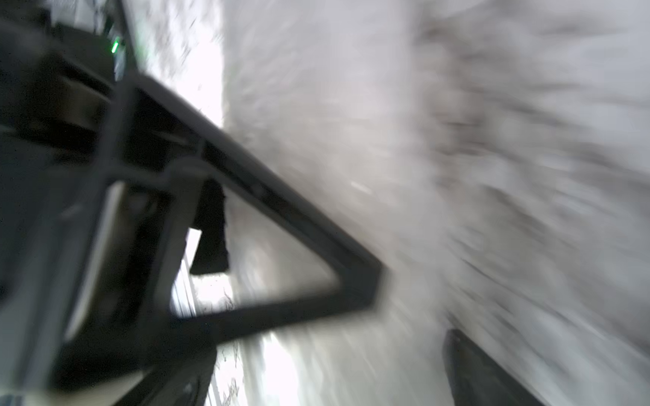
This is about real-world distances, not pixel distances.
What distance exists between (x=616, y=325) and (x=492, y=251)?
0.038 m

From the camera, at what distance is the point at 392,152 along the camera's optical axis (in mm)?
121

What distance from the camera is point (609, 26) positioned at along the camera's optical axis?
74mm

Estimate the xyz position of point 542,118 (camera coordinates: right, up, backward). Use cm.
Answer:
(7.5, 2.7, -8.5)

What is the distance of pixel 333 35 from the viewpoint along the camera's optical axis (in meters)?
0.137

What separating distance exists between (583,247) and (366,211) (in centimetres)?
8.2

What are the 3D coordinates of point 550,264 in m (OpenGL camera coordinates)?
(0.079, -0.020, -0.087)

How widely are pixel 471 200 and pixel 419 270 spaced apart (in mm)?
37

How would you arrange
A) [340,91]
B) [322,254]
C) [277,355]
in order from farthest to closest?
[277,355] → [340,91] → [322,254]

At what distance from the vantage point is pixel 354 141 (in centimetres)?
13.4

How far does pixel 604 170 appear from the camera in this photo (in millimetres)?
77

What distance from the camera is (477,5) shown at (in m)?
0.095

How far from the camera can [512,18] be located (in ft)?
0.290

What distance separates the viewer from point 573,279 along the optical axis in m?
0.083

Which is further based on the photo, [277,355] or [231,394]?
[231,394]

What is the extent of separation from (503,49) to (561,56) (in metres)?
0.017

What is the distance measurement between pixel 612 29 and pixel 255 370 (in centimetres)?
27.0

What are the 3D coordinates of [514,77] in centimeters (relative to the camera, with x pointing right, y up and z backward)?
(6.8, 4.2, -8.9)

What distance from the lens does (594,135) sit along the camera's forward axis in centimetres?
7.8

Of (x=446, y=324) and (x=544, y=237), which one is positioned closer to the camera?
(x=544, y=237)

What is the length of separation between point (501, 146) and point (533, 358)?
0.075 metres

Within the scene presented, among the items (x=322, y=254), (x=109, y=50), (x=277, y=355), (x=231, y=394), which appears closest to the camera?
(x=322, y=254)

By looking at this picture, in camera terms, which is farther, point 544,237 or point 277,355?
point 277,355
